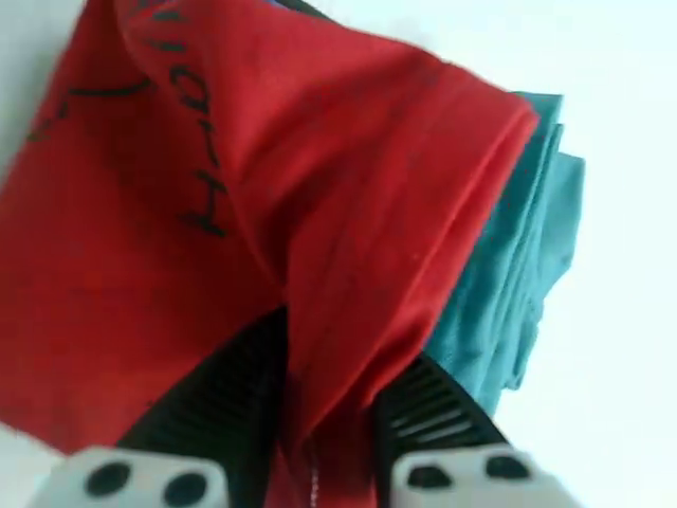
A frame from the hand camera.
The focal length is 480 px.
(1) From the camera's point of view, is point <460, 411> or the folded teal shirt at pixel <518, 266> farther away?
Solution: folded teal shirt at pixel <518, 266>
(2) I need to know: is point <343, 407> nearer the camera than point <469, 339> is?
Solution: Yes.
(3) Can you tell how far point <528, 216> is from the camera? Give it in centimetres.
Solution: 18.3
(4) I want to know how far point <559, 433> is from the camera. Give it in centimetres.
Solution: 29.7
